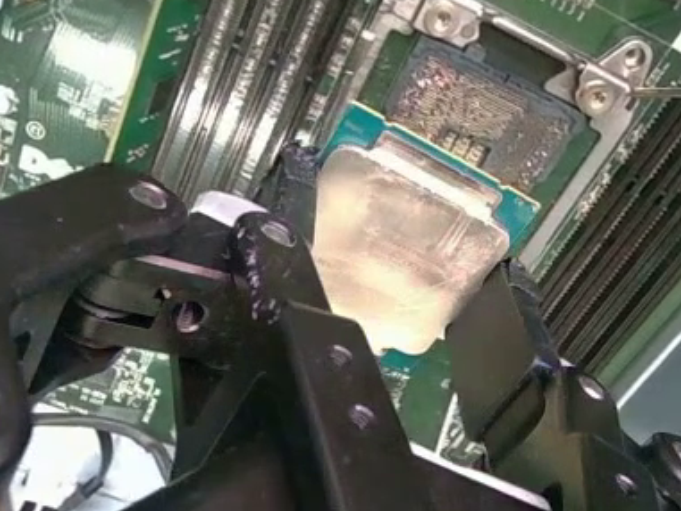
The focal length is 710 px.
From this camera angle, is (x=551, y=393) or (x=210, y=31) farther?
(x=210, y=31)

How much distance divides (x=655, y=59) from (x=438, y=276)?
9.1 cm

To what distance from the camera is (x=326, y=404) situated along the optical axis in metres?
0.077

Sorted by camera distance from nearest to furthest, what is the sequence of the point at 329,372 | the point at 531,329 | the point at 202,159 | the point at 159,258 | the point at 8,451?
the point at 8,451 → the point at 329,372 → the point at 159,258 → the point at 531,329 → the point at 202,159

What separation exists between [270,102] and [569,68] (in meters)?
0.079

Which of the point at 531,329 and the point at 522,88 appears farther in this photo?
the point at 522,88

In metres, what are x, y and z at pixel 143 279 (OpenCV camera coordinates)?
(-0.028, 0.003, 0.101)

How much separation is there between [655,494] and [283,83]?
0.136 m

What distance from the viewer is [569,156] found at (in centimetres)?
20.1

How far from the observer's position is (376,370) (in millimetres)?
88

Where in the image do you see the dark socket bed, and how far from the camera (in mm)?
(487, 100), 190 mm

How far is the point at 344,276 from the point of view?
5.92 inches

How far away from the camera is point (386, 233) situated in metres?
0.145

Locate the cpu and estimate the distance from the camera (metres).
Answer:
(406, 238), 0.145 metres

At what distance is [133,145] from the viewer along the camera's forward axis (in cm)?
17.8

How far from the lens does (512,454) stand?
0.115m

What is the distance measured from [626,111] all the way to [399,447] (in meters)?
0.146

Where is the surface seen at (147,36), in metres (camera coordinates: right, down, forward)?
(-0.041, -0.047, 0.154)

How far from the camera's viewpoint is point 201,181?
0.204 meters
